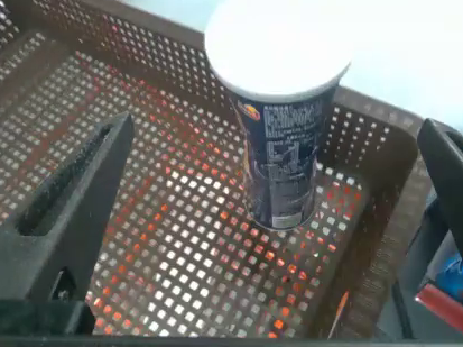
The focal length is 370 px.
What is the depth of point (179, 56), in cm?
38.0
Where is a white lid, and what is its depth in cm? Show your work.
Position in the image: (277, 45)
Opposite edges: (214, 71), (338, 14)
Apparent size = √((338 - 214)² + (71 - 14)²) = 136 px
Real size ≈ 7.6 cm
Distance = focal length · real size / apparent size = 370 · 7.6 / 136 = 20.7 cm
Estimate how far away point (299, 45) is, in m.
0.202
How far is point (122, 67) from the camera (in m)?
0.452
